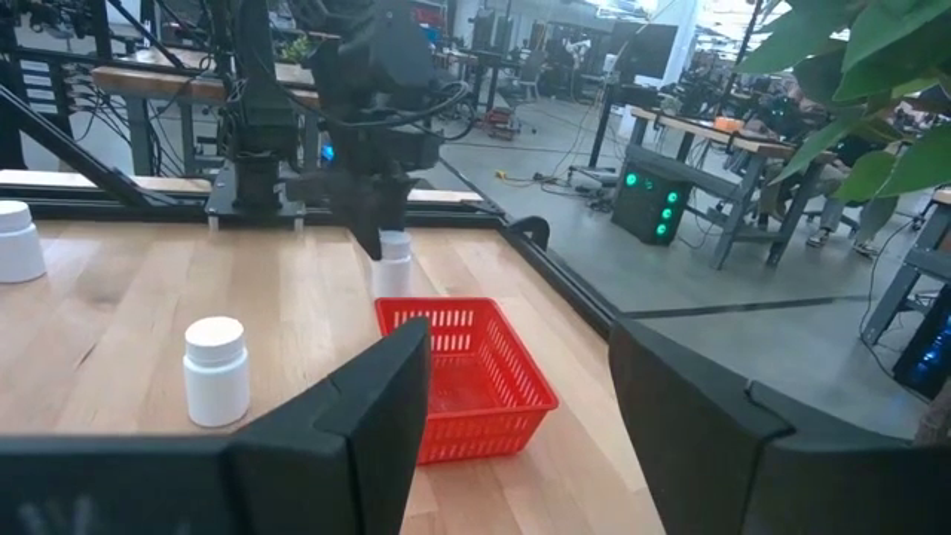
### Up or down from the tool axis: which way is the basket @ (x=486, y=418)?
down

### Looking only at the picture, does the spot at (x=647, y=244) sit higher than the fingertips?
yes

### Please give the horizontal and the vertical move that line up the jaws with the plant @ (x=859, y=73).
0.105 meters to the right and 0.060 meters up

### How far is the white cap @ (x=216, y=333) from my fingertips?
about 0.289 meters

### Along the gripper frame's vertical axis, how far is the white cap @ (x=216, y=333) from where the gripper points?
0.102 meters down

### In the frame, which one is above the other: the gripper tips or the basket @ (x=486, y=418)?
the gripper tips

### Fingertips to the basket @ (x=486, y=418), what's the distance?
about 0.233 meters

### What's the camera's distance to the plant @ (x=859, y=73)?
about 0.142 meters

